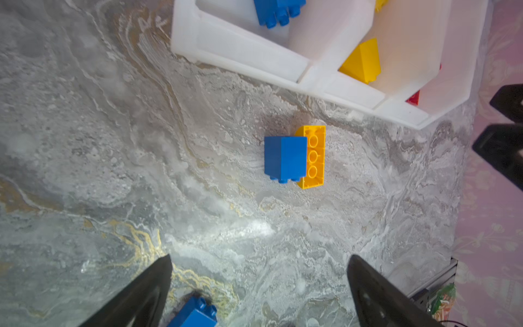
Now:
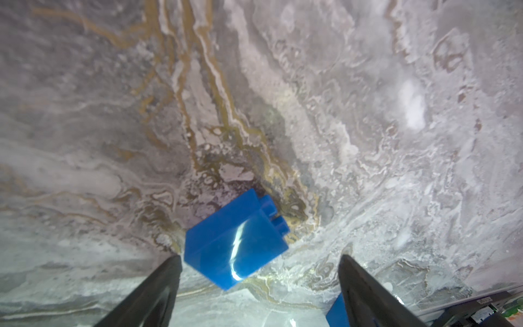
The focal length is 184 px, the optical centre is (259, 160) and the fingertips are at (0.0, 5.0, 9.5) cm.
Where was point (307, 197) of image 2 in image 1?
[225, 287]
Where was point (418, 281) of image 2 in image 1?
[335, 308]
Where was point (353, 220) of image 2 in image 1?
[260, 288]
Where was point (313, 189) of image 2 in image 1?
[227, 282]
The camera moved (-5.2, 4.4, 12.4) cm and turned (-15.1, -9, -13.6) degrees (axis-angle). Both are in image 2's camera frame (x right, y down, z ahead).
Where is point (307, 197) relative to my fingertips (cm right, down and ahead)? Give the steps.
Same point in image 1: (225, 287)
Lens distortion: small
Corrected for the turn = (225, 287) rotated by (15.1, 9, 13.6) degrees = (237, 217)
Disparity in x = 237 - 307 = -70 px
Pixels from centre = 237 - 259 = -22 px
Depth = (focal length · move right - pixels from centre · move ahead) / disparity = (184 · (-5.2) - (-22) · 12.4) / (-70) = (-956.8 - (-272.8)) / (-70) = -684 / (-70) = 9.8 cm
Right of the camera ≈ 2.6 cm
Down from the camera ≈ 1.8 cm
Offset = (right, down, depth) - fingertips = (2.6, 1.8, 9.8) - (0.0, 5.0, 9.5) = (2.6, -3.2, 0.3) cm
If I closed now, would that point be between the fingertips? no
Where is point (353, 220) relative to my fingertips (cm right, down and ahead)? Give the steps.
Same point in image 1: (260, 288)
Lens distortion: small
Corrected for the turn = (260, 288) rotated by (15.1, 9, 13.6) degrees = (266, 227)
Disparity in x = 266 - 353 = -87 px
Pixels from centre = 266 - 259 = 7 px
Depth = (focal length · move right - pixels from centre · move ahead) / disparity = (184 · (-5.2) - 7 · 12.4) / (-87) = (-956.8 - 86.8) / (-87) = -1043.6 / (-87) = 12.0 cm
Right of the camera ≈ 6.2 cm
Down from the camera ≈ 3.6 cm
Offset = (right, down, depth) - fingertips = (6.2, 3.6, 12.0) - (0.0, 5.0, 9.5) = (6.2, -1.4, 2.5) cm
If I closed now, would that point be between the fingertips? no
